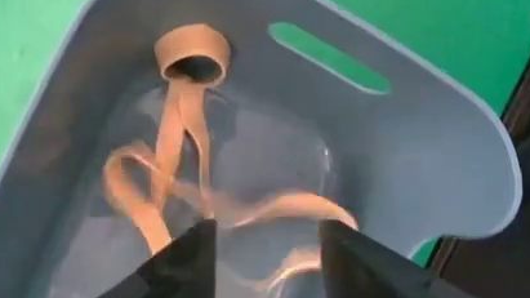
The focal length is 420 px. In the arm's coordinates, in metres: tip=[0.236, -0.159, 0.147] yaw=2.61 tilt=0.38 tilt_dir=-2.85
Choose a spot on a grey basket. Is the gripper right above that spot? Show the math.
Grey basket: pixel (404, 152)
Spot straight below the gripper: (172, 180)
Gap right in the image ≈ 0.108 m
Gap up in the image ≈ 0.017 m
Image right, in the arm's axes = (cos(yaw), sin(yaw)) = (cos(2.61), sin(2.61)) = (-0.862, 0.507)
Image up, in the arm's axes = (-sin(yaw), cos(yaw)) = (-0.507, -0.862)
Move = gap right × image right + gap up × image up = 0.108 × (-0.862, 0.507) + 0.017 × (-0.507, -0.862) = (-0.102, 0.040) m
Goal = tip + move = (0.236, -0.159) + (-0.102, 0.040) = (0.134, -0.119) m
Distance to move = √((-0.102)² + 0.040²) = 0.110 m
Lined up (within 0.02 m)? 0.110 ≥ 0.02, so no
